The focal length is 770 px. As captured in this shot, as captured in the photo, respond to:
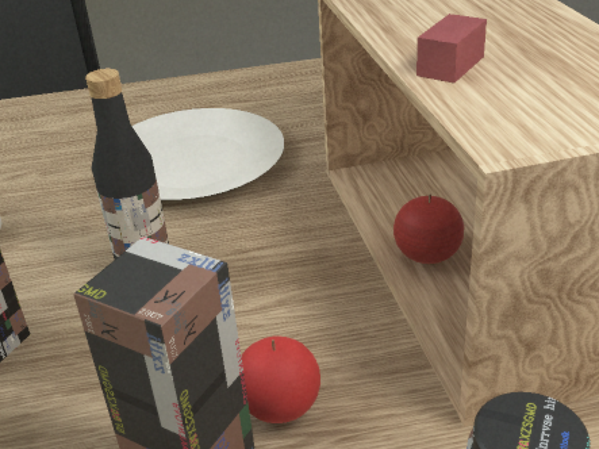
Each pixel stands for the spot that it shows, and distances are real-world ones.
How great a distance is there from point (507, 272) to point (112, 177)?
0.384 metres

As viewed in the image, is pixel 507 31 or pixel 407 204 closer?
pixel 507 31

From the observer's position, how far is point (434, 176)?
944 millimetres

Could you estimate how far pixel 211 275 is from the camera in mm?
480

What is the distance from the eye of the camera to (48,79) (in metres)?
1.944

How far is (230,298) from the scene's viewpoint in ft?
1.656

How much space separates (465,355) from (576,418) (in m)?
0.156

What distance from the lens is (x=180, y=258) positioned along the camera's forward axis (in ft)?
1.627

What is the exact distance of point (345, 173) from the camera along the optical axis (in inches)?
37.91

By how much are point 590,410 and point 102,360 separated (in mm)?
402

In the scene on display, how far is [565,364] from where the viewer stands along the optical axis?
621 millimetres

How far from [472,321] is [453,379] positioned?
113mm

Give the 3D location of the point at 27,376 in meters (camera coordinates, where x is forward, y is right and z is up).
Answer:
(0.715, -0.255, -0.143)

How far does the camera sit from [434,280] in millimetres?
777

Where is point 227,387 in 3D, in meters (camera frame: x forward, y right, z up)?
(0.531, -0.050, -0.113)
